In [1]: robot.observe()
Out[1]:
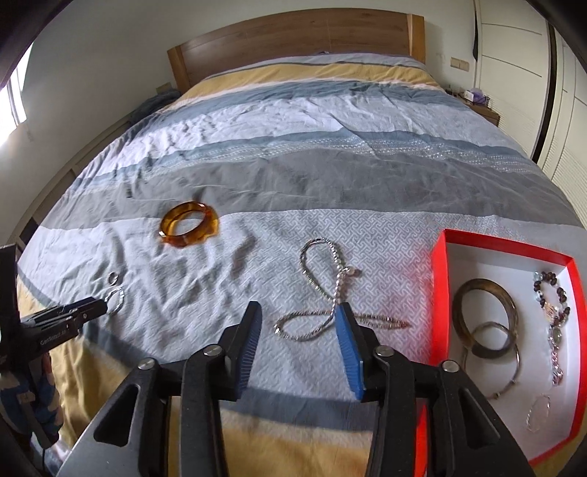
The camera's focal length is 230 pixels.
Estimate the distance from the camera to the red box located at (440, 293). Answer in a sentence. That's 14.7 centimeters.
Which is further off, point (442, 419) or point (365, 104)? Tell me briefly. point (365, 104)
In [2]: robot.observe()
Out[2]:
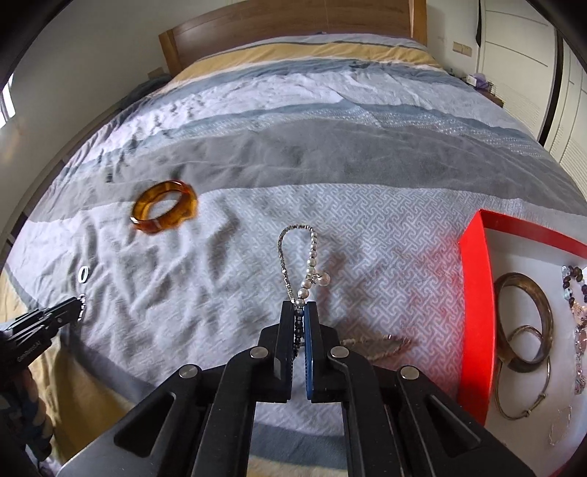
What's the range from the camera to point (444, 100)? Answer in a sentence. That's 35.6 centimeters.
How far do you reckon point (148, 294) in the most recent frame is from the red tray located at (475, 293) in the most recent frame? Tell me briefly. ~23.6 centimeters
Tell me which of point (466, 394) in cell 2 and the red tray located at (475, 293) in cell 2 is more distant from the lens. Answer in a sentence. I'd go with the red tray located at (475, 293) in cell 2.
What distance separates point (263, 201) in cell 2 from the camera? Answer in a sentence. The depth is 19.2 centimeters.
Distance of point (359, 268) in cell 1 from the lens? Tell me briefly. 19.6 centimeters.
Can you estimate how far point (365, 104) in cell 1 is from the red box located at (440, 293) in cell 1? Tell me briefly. Somewhere around 58.4 centimeters.
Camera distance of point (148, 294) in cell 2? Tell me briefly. About 15.5 centimeters.
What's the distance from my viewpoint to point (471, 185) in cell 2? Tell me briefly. Maybe 17.1 centimeters.
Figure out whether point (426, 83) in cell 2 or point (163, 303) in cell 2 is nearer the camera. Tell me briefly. Point (163, 303) in cell 2.
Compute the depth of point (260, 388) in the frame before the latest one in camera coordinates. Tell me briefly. Depth: 14.4 centimeters.
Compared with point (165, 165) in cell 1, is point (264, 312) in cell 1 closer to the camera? yes
